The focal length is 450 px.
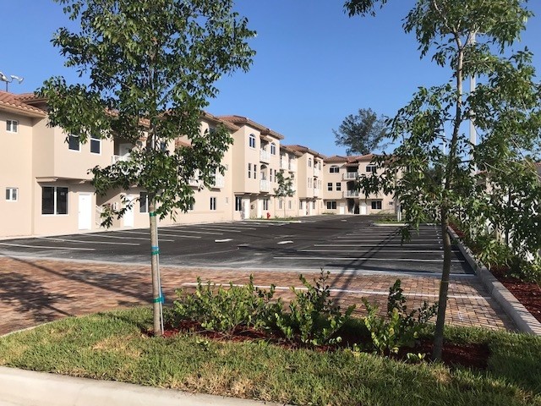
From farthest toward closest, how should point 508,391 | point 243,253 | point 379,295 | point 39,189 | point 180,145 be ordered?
point 39,189, point 243,253, point 379,295, point 180,145, point 508,391

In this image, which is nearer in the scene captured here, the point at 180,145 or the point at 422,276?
the point at 180,145

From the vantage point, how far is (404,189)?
12.9 ft

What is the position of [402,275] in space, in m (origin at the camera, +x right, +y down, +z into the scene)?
(3.07, 1.67, 10.37)

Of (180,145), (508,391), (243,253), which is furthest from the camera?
(243,253)

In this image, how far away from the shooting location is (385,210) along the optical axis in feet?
227

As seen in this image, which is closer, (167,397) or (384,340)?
(167,397)

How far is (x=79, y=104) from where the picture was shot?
15.1 feet

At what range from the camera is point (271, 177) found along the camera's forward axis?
1978 inches

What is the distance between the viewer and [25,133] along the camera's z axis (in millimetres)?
21875

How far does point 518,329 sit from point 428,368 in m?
2.47

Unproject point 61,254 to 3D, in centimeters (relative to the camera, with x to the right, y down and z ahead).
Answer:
(-699, 171, 1495)

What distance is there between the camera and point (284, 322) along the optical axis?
16.9 ft

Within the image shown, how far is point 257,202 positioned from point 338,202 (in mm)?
29020

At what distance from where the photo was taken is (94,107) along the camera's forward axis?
476 centimetres

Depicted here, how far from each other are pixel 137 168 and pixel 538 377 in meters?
4.35

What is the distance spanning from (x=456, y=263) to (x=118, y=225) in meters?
21.4

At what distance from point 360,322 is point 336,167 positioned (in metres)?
68.3

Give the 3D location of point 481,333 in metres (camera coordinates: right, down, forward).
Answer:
(2.45, 1.52, 5.20)

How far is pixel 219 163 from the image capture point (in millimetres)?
5461

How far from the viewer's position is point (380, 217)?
167ft

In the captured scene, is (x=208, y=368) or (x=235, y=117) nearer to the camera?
(x=208, y=368)

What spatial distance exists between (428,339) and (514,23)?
3346mm
